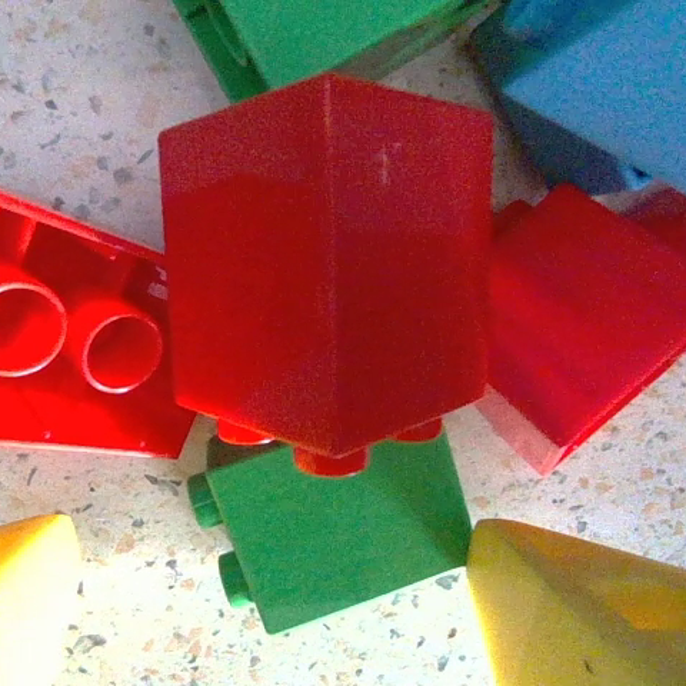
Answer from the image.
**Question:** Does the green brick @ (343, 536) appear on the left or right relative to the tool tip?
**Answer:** Aligning the TCP with the green brick @ (343, 536) requires a shift to the right.

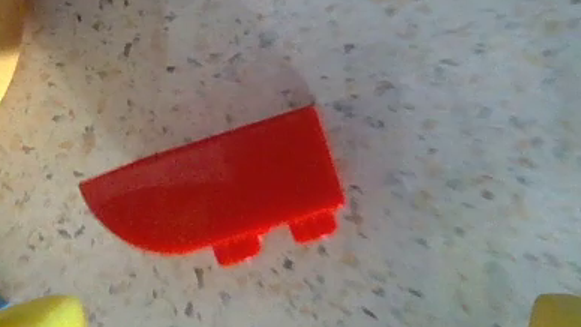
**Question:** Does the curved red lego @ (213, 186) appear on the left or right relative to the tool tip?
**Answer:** Aligning the TCP with the curved red lego @ (213, 186) requires a shift to the left.

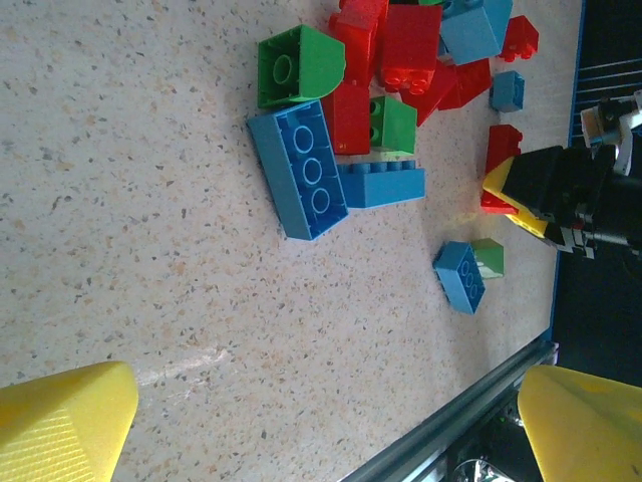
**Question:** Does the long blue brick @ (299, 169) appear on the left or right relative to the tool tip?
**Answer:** Aligning the TCP with the long blue brick @ (299, 169) requires a shift to the left.

